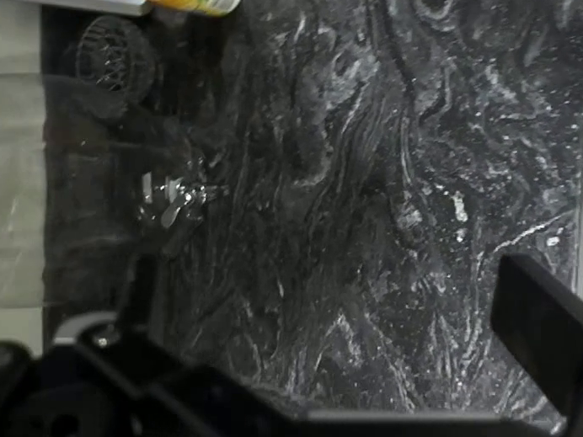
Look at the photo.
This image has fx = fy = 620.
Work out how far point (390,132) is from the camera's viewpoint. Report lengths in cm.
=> That's 58.9 cm.
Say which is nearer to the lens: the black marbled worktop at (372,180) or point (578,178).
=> Point (578,178), it seems.
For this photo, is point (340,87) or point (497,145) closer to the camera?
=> Looks like point (497,145).
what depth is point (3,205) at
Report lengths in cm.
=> The depth is 54.4 cm.
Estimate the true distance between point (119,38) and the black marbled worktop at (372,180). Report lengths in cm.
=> About 38.6 cm.
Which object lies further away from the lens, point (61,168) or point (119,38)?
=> That would be point (119,38).
